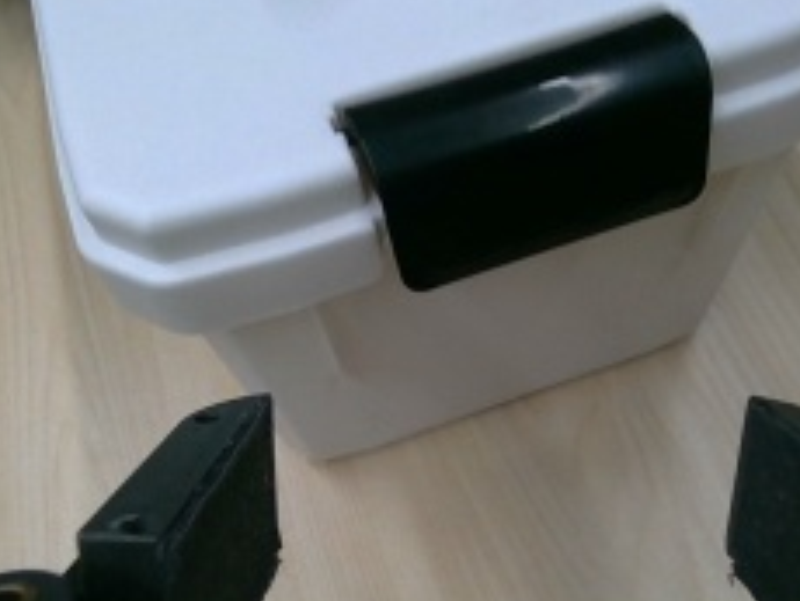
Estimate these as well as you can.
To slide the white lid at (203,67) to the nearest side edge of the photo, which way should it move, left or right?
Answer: left
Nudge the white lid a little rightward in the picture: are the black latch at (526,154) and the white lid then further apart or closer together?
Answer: closer together
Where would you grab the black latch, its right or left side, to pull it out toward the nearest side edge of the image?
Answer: right
